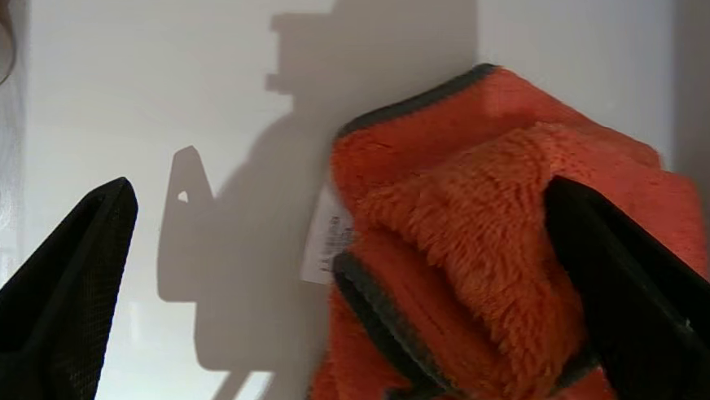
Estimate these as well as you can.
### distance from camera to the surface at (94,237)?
It's roughly 9.8 centimetres from the lens.

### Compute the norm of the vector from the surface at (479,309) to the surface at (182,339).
Looks like 10.2 centimetres.

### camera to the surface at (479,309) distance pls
I'd estimate 11.3 centimetres.

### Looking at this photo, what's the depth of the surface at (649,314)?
It's roughly 9.4 centimetres from the lens.

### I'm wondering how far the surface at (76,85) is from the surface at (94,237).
I get 9.7 centimetres.

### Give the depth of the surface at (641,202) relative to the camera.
14.8 centimetres or so.

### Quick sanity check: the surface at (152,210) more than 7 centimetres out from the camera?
Yes.

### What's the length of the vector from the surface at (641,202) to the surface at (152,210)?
Around 14.4 centimetres.

